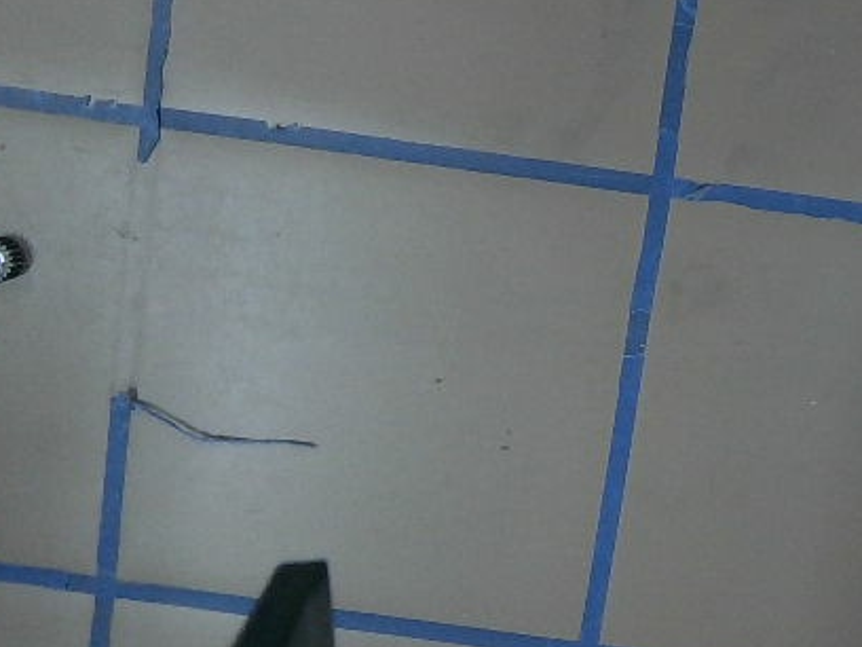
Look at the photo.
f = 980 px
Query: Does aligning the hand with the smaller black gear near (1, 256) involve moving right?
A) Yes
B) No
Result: B)
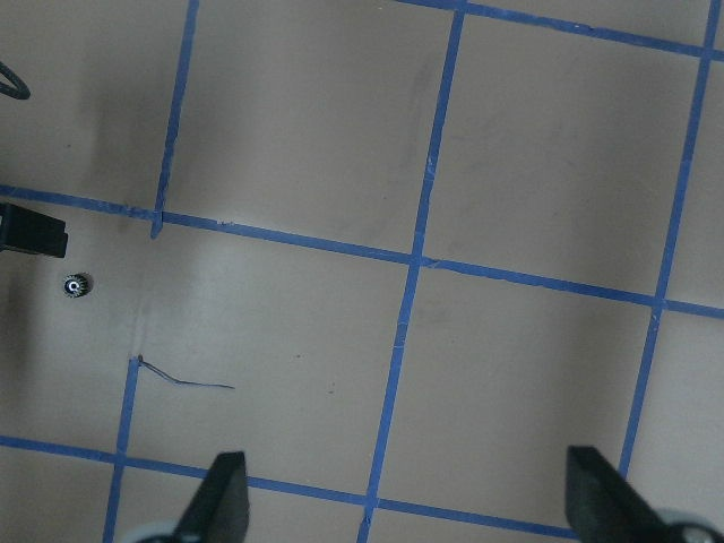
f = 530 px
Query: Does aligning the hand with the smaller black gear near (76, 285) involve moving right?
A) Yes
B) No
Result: B)
